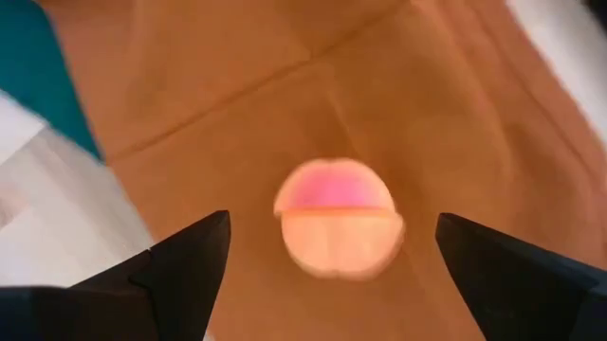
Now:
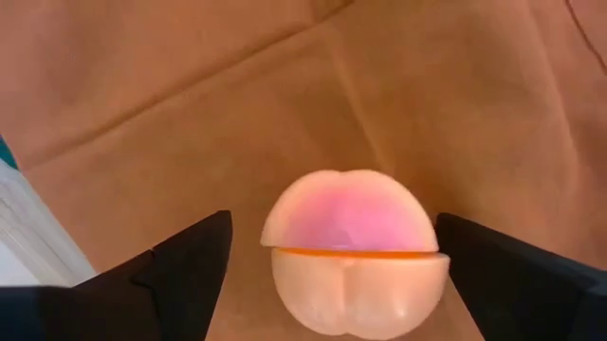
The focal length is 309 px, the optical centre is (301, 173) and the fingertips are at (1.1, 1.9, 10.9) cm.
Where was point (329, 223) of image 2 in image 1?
[319, 191]
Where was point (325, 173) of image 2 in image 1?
[318, 160]
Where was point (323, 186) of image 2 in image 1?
[317, 169]
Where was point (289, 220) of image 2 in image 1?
[293, 193]
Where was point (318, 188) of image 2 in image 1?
[313, 171]
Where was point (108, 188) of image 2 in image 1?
[168, 177]
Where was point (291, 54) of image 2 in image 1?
[296, 81]
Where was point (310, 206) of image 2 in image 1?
[307, 181]
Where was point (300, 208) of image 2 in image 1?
[300, 183]
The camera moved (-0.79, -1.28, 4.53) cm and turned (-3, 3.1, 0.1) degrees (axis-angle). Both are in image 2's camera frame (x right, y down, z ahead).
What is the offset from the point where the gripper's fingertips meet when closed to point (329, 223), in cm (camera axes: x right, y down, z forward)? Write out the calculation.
Same point in image 1: (319, 191)
Lens distortion: small
Without the rotation = (319, 191) rotated by (3, -3.1, -0.1) degrees = (302, 175)
Parallax in y = 175 - 223 = -48 px
Pixels from centre = 175 - 173 = 2 px
Depth = (focal length * move down - pixels from centre * move ahead) / parallax = (309 * (-1.28) - 2 * 4.53) / (-48) = (-395.52 - 9.06) / (-48) = -404.58 / (-48) = 8.4 cm
Right of the camera = (x - centre x) * depth / focal length = (329 - 301) * 8.4 / 309 = 0.8 cm
Down from the camera = (y - centre y) * depth / focal length = (223 - 173) * 8.4 / 309 = 1.4 cm
From the fingertips = (right, down, depth) - fingertips = (0.8, 1.4, 8.4) - (1.1, 1.9, 10.9) = (-0.3, -0.5, -2.5) cm
Between the fingers? maybe
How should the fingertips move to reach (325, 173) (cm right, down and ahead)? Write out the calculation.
Same point in image 1: (318, 160)
Lens distortion: small
Without the rotation = (318, 160) rotated by (3, -3.1, -0.1) degrees = (301, 144)
Parallax in y = 144 - 173 = -29 px
Pixels from centre = 144 - 173 = -29 px
Depth = (focal length * move down - pixels from centre * move ahead) / parallax = (309 * (-1.28) - (-29) * 4.53) / (-29) = (-395.52 - (-131.37)) / (-29) = -264.15 / (-29) = 9.1 cm
Right of the camera = (x - centre x) * depth / focal length = (325 - 301) * 9.1 / 309 = 0.7 cm
Down from the camera = (y - centre y) * depth / focal length = (173 - 173) * 9.1 / 309 = 0.0 cm
From the fingertips = (right, down, depth) - fingertips = (0.7, 0.0, 9.1) - (1.1, 1.9, 10.9) = (-0.4, -1.9, -1.8) cm
Between the fingers? no
